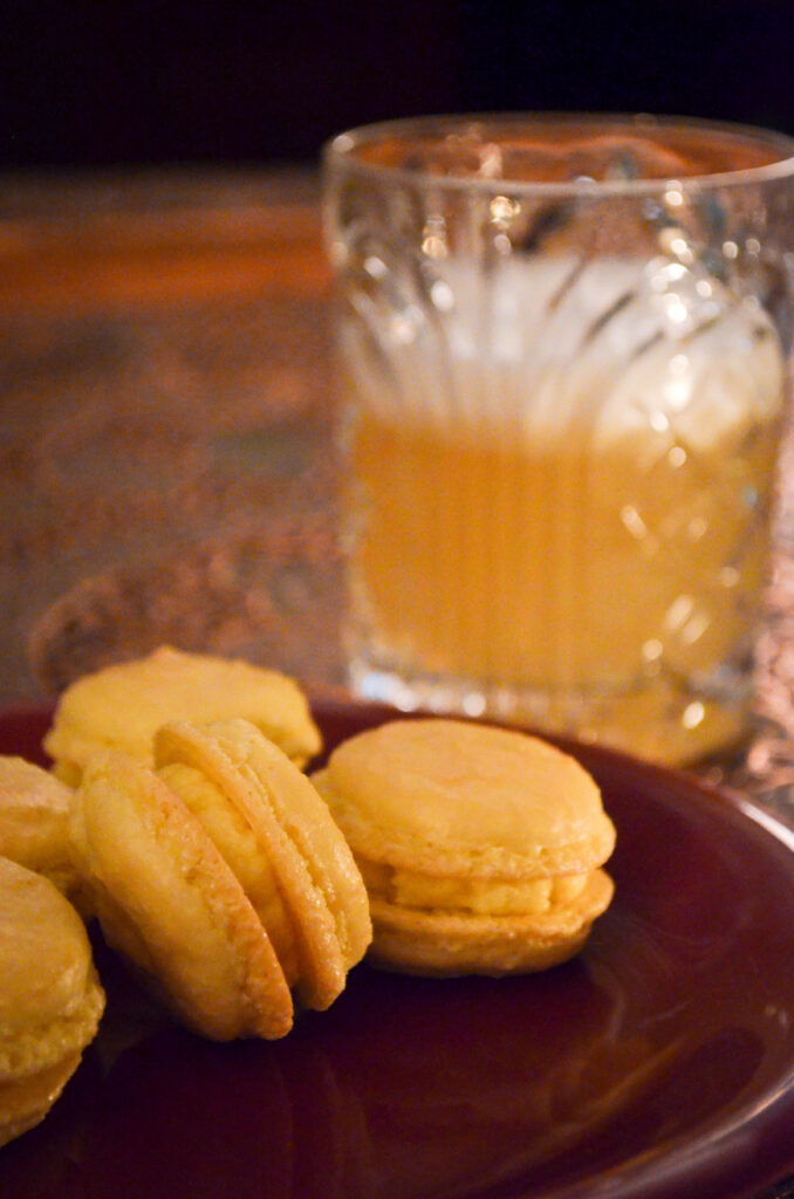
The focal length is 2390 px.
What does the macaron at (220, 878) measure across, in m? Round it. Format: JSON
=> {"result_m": 0.04}
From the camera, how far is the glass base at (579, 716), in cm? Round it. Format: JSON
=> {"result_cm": 45}
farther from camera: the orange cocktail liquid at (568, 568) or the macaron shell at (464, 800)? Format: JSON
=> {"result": "orange cocktail liquid"}
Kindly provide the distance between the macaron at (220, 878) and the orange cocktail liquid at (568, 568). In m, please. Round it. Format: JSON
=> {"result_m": 0.15}
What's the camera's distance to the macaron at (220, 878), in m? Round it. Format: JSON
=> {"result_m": 0.31}
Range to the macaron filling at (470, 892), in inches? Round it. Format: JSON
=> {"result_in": 13}
